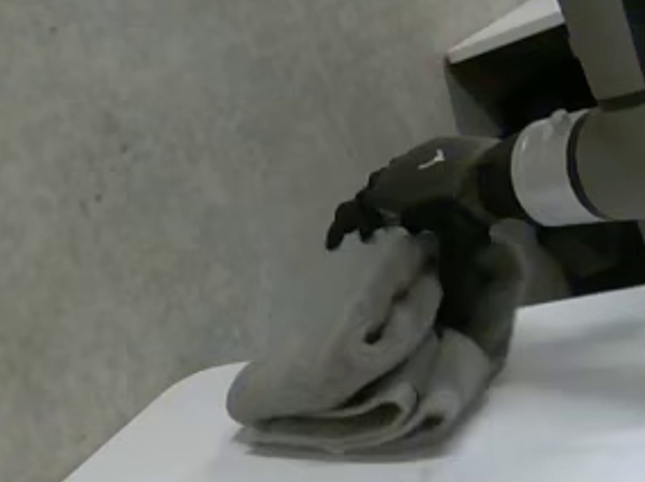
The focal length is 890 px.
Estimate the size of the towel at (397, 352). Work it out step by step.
True size ~ 21.0 cm
Edges: (294, 450), (510, 247)
Size in pixels = sqrt((510 - 294)**2 + (450 - 247)**2) = 296 px
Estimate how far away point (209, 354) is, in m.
0.997
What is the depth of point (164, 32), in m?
1.061
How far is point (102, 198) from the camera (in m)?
0.918
